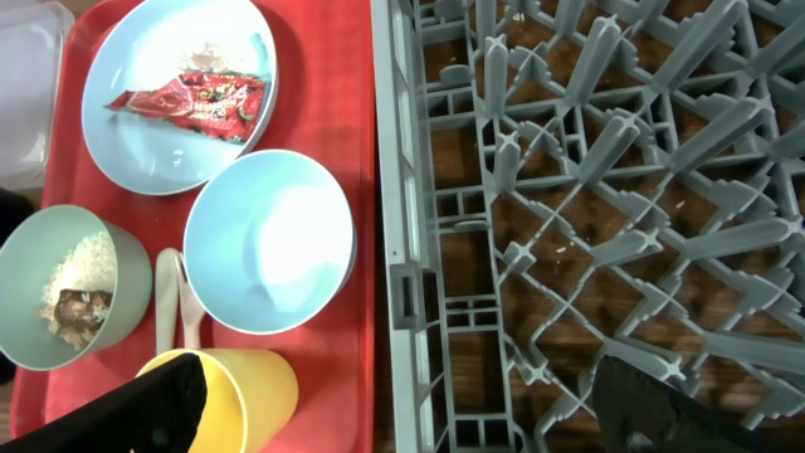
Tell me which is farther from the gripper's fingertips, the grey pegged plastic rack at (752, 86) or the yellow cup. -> grey pegged plastic rack
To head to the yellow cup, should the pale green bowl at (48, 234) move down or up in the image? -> down
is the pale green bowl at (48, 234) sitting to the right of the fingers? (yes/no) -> No.
